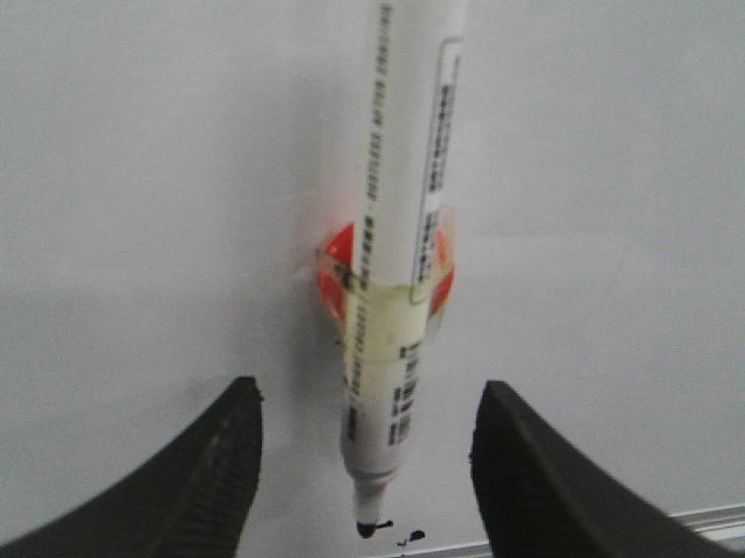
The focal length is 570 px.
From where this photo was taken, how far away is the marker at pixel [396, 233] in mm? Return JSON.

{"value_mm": 97}

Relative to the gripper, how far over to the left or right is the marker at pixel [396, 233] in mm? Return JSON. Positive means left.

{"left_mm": -4}

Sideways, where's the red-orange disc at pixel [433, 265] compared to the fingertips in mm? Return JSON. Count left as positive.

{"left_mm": -12}

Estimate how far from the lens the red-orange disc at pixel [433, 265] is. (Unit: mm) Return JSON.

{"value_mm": 108}

